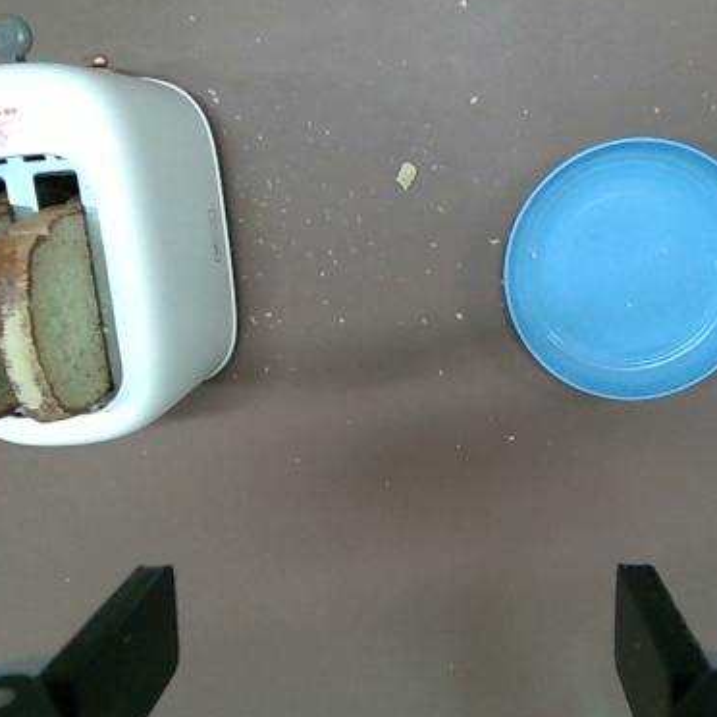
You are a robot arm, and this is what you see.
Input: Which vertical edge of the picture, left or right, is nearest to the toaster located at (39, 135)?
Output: Left
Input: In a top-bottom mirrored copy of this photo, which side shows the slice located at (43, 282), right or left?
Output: Left
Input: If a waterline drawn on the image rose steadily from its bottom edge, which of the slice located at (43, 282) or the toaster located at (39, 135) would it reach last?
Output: The toaster
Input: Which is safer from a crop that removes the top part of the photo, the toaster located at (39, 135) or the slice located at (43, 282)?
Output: The slice
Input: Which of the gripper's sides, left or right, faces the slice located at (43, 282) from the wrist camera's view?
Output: Left
